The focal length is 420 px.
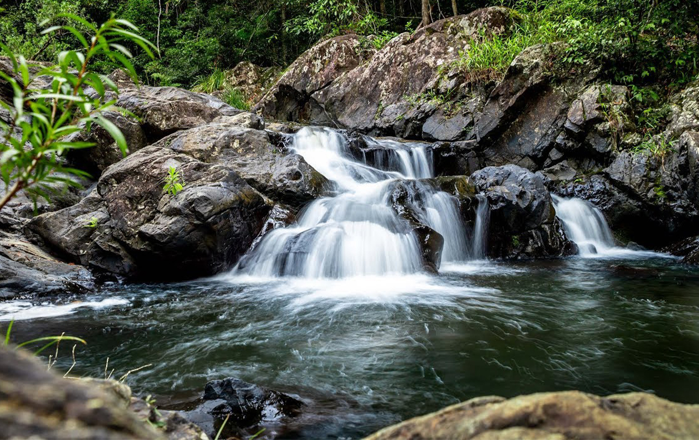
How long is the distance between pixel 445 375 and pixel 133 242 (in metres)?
5.87

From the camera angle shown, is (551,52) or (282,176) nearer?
(282,176)

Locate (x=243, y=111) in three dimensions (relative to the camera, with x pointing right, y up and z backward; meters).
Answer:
(-2.86, 2.92, -11.41)

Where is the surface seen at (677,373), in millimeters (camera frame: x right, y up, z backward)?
(2628, -1228, -3400)

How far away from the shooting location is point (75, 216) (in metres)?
7.59

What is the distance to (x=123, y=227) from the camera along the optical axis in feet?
24.1

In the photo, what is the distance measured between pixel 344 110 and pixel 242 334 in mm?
11357

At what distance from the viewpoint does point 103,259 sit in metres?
7.35

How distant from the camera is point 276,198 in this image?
855 cm

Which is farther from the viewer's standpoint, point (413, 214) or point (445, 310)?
point (413, 214)

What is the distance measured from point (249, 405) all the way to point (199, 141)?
725cm

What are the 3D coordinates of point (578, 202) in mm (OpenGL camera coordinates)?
(5190, 389, -9609)

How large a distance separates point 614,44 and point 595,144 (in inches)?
90.0

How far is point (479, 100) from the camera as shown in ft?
38.6

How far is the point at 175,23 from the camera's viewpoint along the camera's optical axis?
74.5ft

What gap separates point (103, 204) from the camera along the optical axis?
773 centimetres

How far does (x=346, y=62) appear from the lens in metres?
15.8

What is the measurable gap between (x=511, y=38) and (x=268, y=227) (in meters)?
9.95

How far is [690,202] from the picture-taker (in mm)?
8219

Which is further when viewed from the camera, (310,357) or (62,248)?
(62,248)

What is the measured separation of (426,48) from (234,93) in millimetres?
8149

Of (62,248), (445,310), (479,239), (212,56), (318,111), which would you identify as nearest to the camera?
(445,310)

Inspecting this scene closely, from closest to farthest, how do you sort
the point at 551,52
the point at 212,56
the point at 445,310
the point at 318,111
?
1. the point at 445,310
2. the point at 551,52
3. the point at 318,111
4. the point at 212,56
